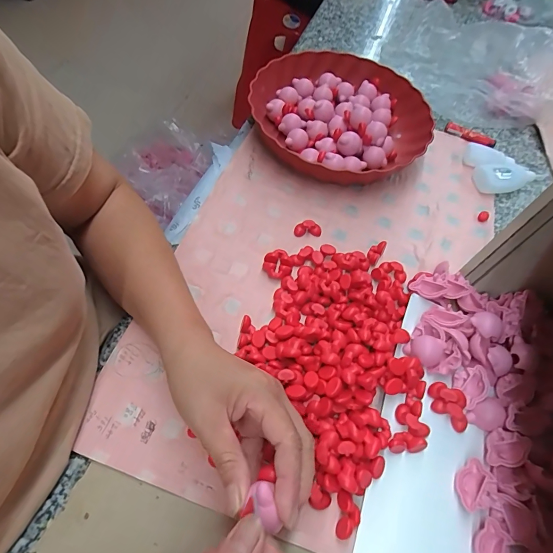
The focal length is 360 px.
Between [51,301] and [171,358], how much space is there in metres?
0.090

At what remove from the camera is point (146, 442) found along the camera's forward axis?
0.298 m

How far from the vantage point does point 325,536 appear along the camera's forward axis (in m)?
0.280

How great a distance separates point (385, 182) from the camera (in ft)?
1.571

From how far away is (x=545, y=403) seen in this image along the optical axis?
12.43 inches

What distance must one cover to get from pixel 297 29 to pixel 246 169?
117.9 centimetres

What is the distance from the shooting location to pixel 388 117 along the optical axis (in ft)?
1.709

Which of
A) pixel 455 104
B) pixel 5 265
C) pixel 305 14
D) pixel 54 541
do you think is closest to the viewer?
pixel 5 265

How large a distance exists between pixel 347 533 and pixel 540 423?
19.1 centimetres

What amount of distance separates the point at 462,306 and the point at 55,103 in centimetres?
40.4

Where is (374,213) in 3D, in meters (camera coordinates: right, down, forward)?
(0.122, -0.078, 0.447)

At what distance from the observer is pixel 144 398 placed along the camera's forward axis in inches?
12.39

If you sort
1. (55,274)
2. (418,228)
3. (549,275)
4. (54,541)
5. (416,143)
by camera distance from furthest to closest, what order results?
(416,143) → (418,228) → (549,275) → (54,541) → (55,274)

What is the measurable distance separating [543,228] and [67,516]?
0.433 m

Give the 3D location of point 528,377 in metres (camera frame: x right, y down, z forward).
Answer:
(0.223, 0.090, 0.317)

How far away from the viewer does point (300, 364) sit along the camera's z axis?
12.77 inches

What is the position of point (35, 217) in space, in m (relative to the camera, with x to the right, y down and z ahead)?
(-0.146, -0.036, 0.216)

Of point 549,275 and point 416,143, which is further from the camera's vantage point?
point 416,143

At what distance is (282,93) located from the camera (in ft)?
1.712

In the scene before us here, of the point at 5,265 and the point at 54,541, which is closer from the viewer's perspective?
the point at 5,265

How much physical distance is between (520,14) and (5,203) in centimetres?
103.2

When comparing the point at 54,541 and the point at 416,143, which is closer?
the point at 54,541

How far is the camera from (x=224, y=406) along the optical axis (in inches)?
9.51
